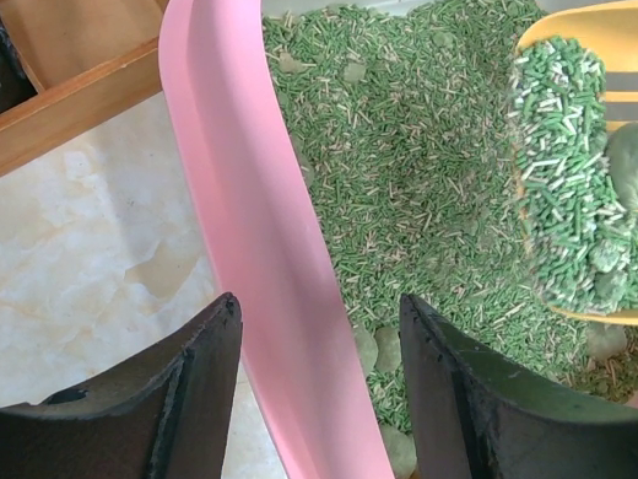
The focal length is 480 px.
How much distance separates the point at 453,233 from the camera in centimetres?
27.7

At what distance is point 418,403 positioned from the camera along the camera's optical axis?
118 mm

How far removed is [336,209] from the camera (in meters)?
0.282

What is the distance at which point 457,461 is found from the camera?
85 millimetres

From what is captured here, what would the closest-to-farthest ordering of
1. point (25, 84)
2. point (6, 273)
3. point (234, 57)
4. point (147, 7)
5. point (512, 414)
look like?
point (512, 414), point (234, 57), point (25, 84), point (6, 273), point (147, 7)

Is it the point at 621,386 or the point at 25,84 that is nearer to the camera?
the point at 25,84

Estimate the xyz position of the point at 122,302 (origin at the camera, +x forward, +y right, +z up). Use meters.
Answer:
(0.275, -0.114, -0.037)

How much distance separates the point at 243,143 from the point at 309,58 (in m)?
0.163

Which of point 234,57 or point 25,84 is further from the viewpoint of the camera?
point 25,84

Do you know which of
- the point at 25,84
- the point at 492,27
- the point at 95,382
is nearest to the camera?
the point at 95,382

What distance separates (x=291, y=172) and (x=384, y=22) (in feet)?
0.696

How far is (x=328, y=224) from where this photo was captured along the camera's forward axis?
0.282m

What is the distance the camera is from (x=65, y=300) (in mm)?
270

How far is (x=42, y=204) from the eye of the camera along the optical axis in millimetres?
273

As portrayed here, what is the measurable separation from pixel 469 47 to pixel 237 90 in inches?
8.96

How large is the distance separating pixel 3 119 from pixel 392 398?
24.9 centimetres

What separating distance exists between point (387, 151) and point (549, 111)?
12.7cm

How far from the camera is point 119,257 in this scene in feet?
0.911

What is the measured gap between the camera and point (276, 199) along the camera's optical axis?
14.9 centimetres

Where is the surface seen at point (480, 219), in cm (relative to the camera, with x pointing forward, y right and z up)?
(28.1, 9.5, 1.2)

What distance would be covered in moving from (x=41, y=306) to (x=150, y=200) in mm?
85

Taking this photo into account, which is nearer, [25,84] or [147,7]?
[25,84]

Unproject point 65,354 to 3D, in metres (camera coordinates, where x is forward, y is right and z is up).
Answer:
(0.266, -0.143, -0.065)
